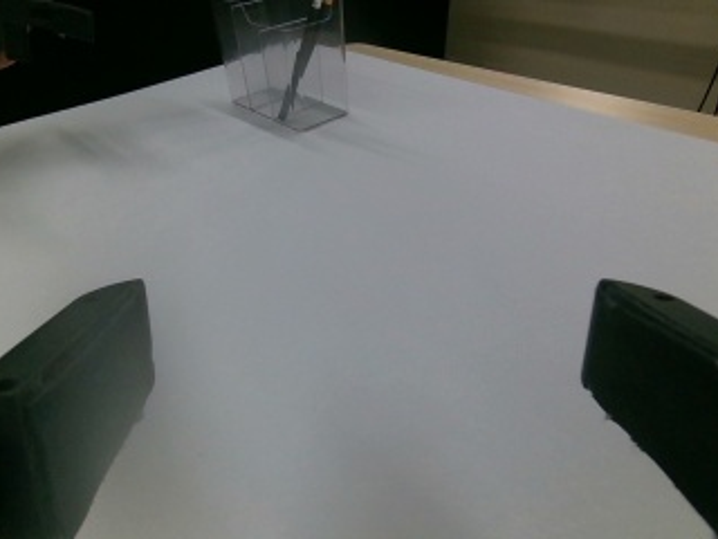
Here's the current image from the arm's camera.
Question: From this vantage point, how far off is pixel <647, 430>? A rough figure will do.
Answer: The depth is 8 centimeters.

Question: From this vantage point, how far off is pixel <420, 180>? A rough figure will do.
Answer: The depth is 35 centimeters.

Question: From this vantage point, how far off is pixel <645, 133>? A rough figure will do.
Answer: The depth is 38 centimeters.

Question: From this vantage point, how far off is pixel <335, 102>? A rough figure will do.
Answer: The depth is 44 centimeters.

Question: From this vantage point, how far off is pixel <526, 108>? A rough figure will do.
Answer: The depth is 43 centimeters.

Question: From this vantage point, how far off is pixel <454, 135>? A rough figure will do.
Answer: The depth is 40 centimeters.

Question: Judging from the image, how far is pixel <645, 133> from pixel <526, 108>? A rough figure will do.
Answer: roughly 9 centimeters

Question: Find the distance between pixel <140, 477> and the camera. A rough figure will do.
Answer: 18 centimeters or so.

